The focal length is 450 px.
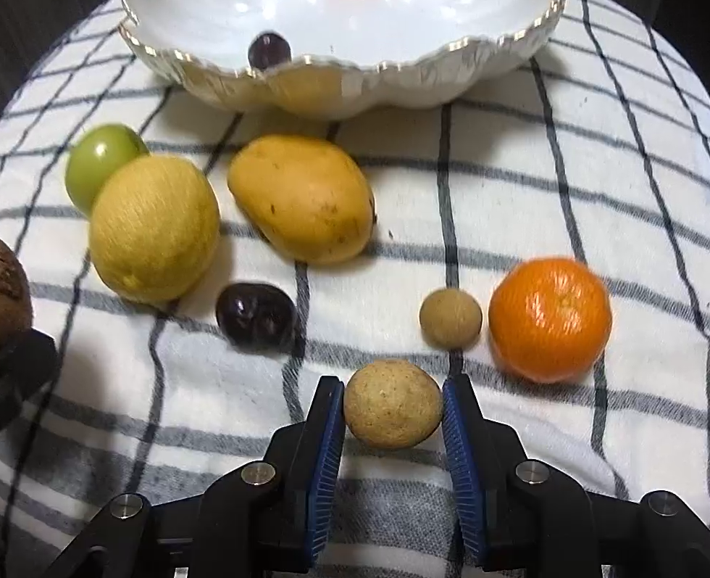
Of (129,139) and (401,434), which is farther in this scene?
(129,139)

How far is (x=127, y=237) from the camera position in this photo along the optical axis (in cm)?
14.4

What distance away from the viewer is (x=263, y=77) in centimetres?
16.5

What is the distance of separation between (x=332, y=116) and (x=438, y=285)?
9.2 cm

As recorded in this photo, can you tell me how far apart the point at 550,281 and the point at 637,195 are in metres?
0.111

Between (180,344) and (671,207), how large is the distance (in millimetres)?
249

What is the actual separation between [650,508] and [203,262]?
16.1 centimetres

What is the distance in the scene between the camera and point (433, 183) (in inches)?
8.24

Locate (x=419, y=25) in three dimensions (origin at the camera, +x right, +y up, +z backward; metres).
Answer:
(0.042, 0.181, -0.268)

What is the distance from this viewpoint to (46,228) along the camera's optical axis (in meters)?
0.209

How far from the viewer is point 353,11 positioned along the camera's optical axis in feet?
0.924

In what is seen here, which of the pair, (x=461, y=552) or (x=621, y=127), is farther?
(x=621, y=127)

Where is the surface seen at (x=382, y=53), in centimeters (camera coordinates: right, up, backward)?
(1.5, 14.6, -25.1)

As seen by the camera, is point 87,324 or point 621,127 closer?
point 87,324

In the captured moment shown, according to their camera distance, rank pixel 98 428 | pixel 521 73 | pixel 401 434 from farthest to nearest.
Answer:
pixel 521 73
pixel 98 428
pixel 401 434

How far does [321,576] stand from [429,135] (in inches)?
8.22

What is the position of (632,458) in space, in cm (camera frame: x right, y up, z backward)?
(10.5, -6.7, -13.9)

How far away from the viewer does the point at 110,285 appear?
15.8cm

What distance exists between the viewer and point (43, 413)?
15.8 cm

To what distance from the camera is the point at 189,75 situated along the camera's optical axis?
0.571 ft

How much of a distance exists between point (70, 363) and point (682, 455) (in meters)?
0.263

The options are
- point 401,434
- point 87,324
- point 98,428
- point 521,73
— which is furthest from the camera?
point 521,73

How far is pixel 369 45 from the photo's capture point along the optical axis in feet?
0.843
